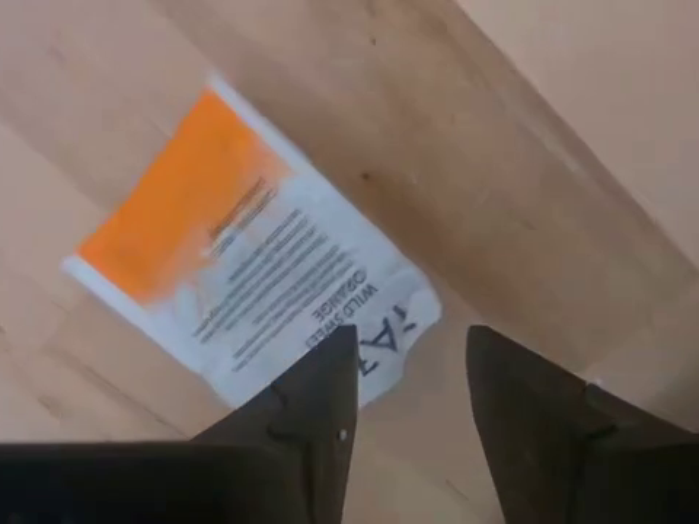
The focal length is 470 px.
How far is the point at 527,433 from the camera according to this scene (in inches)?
2.92

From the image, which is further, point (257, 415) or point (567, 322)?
point (567, 322)

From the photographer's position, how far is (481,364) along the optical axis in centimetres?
9.4

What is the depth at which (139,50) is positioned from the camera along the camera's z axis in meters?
0.109

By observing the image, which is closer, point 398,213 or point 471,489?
point 398,213

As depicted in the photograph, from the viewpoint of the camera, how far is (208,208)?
11.4 centimetres

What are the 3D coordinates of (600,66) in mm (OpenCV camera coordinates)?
(54, -42, 99)

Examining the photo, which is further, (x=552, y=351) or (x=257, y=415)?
(x=552, y=351)

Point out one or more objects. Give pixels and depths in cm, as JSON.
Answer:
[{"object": "packet", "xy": [248, 246], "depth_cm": 11.6}]

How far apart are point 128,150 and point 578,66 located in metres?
0.105

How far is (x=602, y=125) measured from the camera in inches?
4.02

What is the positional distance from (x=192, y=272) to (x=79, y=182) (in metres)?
0.036

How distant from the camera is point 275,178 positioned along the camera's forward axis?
0.110 meters

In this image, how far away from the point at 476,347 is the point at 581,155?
0.050 meters

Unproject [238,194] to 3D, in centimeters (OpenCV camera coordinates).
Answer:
(-2.6, -1.6, 11.2)

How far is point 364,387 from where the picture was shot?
0.406 feet

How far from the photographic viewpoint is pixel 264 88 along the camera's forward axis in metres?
0.108

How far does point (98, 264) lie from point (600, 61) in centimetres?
13.0
